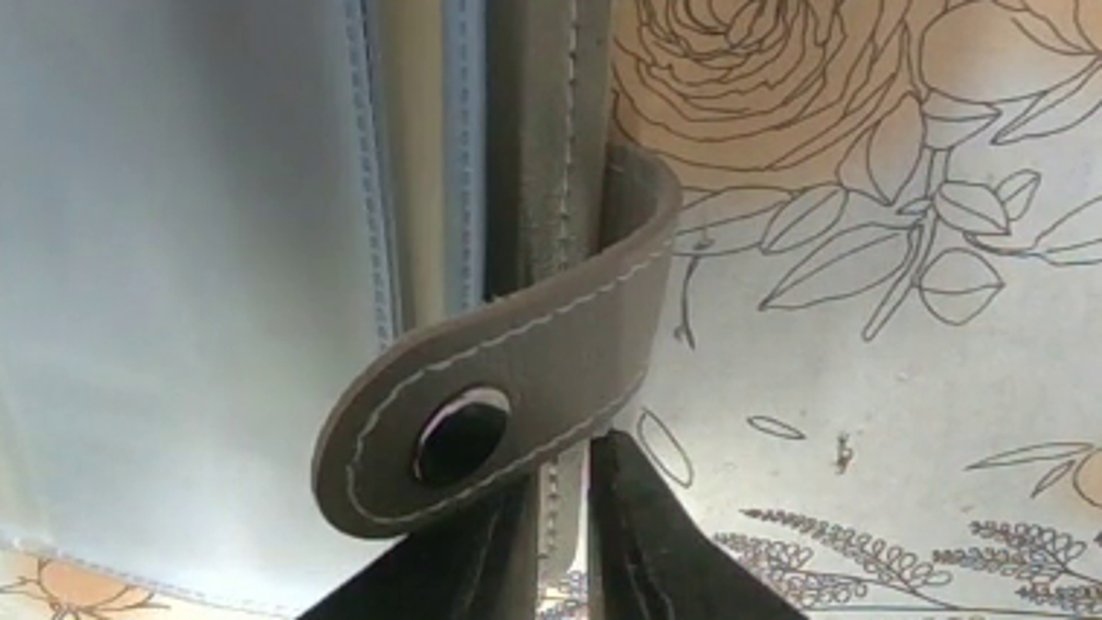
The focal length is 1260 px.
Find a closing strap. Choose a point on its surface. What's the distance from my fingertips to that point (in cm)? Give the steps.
Where the fingertips would meet: at (560, 460), depth ≈ 14.9 cm
Closing strap: at (507, 379), depth ≈ 10.9 cm
Forward = object depth - fingertip depth = 10.9 - 14.9 = -4.0 cm
Right of the fingertips ≈ -0.4 cm
Down from the fingertips ≈ -1.2 cm
Total distance = √(forward² + right² + down²) = √((-4.0)² + (-0.4)² + (-1.2)²) = 4.2 cm
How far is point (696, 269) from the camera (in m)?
0.140
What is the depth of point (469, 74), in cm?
10.9
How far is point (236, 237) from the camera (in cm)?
12.2
